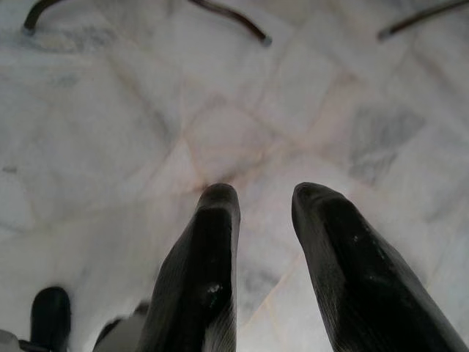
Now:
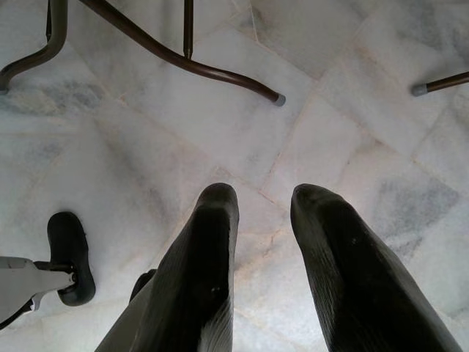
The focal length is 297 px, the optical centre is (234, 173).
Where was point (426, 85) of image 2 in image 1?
[389, 30]
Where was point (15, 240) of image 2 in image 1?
[32, 154]
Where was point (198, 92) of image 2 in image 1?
[197, 35]
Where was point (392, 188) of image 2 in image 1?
[367, 113]
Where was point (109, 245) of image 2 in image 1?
[117, 158]
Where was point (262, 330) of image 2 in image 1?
[256, 233]
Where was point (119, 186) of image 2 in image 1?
[128, 110]
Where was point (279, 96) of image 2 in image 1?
[266, 36]
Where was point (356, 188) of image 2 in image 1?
[336, 113]
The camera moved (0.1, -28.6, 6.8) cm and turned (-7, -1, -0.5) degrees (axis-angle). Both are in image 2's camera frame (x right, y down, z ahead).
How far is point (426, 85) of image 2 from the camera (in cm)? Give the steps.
Same point in image 1: (389, 30)
Lens distortion: small
Without the rotation = (389, 30) rotated by (7, 1, 0.5) degrees = (409, -18)
Parallax in y = -18 - 85 = -103 px
Pixels from centre = -18 - 173 = -191 px
Depth = (focal length * move down - pixels from centre * move ahead) / parallax = (297 * (-28.6) - (-191) * 6.8) / (-103) = (-8494.2 - (-1298.8)) / (-103) = -7195.4 / (-103) = 69.9 cm
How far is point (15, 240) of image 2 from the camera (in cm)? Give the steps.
Same point in image 1: (32, 154)
Lens distortion: small
Without the rotation = (32, 154) rotated by (7, 1, 0.5) degrees = (37, 116)
Parallax in y = 116 - 240 = -124 px
Pixels from centre = 116 - 173 = -57 px
Depth = (focal length * move down - pixels from centre * move ahead) / parallax = (297 * (-28.6) - (-57) * 6.8) / (-124) = (-8494.2 - (-387.6)) / (-124) = -8106.6 / (-124) = 65.4 cm
